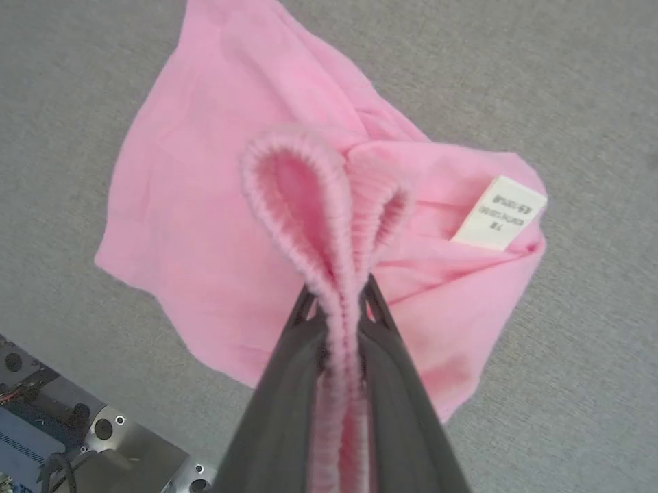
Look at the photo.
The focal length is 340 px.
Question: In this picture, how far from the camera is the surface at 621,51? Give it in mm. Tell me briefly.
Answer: Around 170 mm.

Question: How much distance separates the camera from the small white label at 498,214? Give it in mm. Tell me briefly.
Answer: Depth: 155 mm.

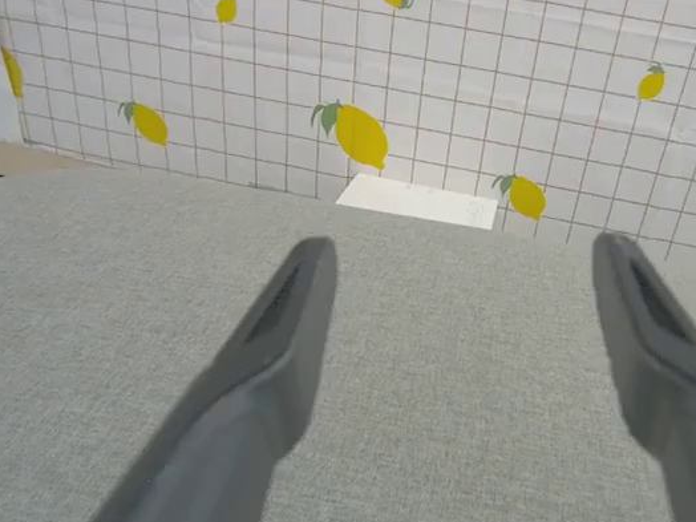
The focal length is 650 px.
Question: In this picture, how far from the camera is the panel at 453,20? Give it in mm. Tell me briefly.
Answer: Around 784 mm.

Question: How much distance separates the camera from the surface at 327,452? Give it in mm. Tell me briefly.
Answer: Depth: 260 mm.

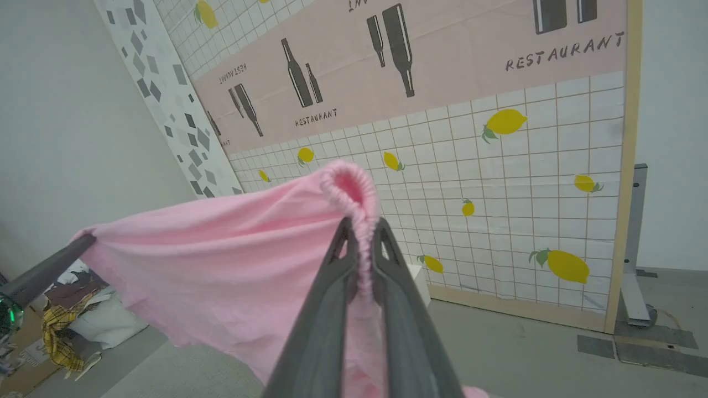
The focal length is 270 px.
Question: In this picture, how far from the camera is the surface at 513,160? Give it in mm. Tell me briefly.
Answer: Around 536 mm.

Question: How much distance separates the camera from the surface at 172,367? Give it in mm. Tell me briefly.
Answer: Depth: 470 mm.

